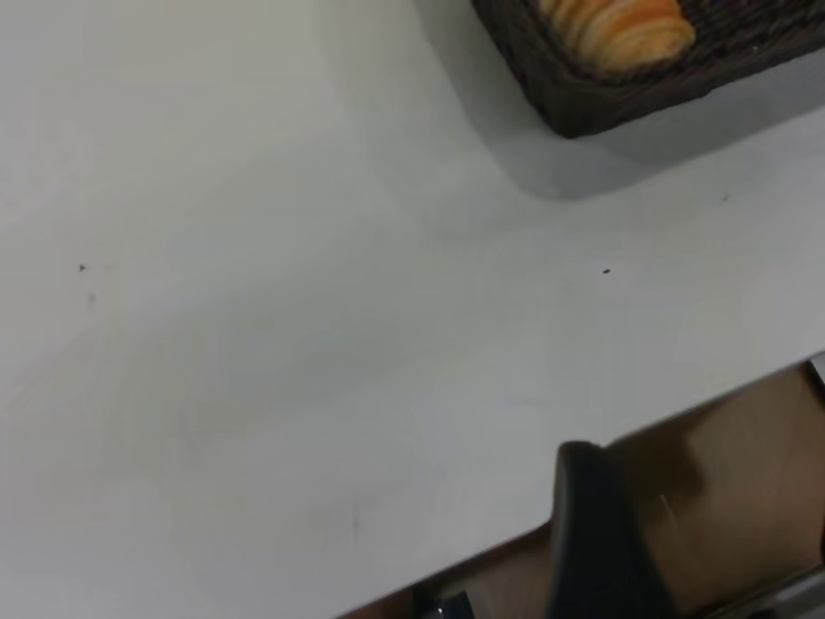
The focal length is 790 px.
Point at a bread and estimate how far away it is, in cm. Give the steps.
Location: (619, 26)
Edge pixels: (553, 40), (694, 40)
Apparent size = 694 - 553 = 141 px
Actual size ≈ 7.1 cm
Depth = focal length × actual size / apparent size = 790 × 7.1 / 141 = 39.8 cm
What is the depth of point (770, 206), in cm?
46.6
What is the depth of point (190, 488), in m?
0.408
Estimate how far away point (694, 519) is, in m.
0.974
